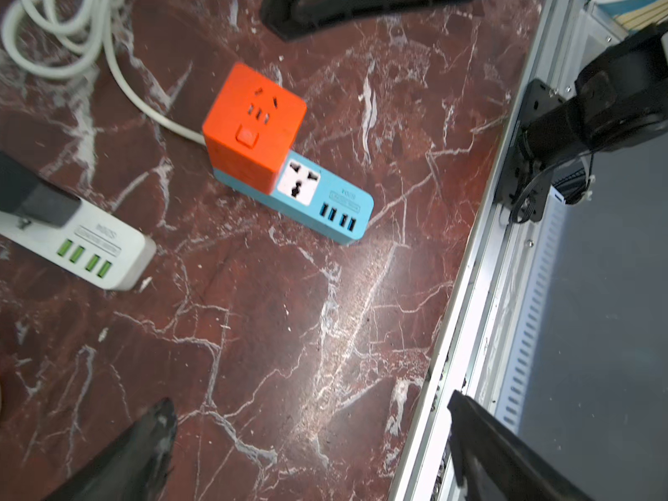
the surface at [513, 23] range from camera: 45.3 cm.
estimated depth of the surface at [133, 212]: 24.4 cm.
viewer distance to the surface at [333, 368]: 28.7 cm.
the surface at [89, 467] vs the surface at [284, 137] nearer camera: The surface at [89, 467].
